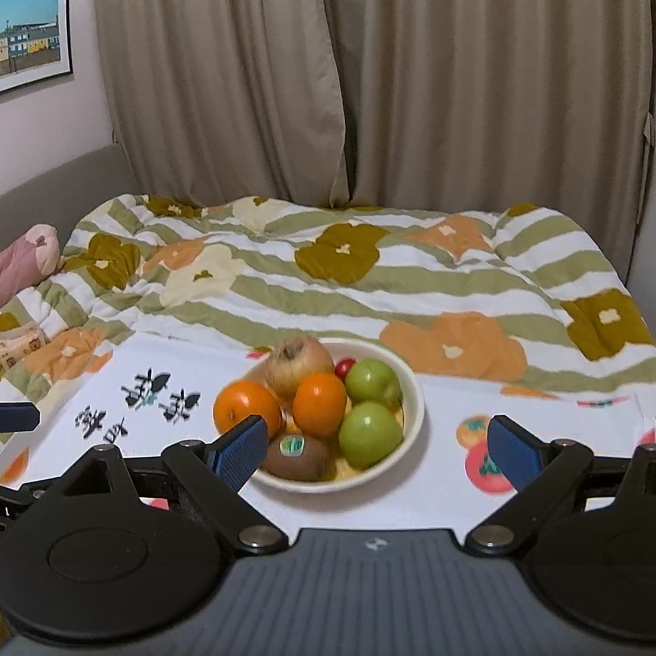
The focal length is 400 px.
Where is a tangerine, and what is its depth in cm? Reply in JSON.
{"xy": [320, 402], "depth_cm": 33.3}
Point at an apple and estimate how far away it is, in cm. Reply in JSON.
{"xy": [370, 432], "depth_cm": 32.8}
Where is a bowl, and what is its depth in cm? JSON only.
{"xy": [417, 411], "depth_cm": 36.6}
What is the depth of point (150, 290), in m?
1.010
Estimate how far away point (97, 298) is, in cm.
97.1
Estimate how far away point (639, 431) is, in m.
0.332
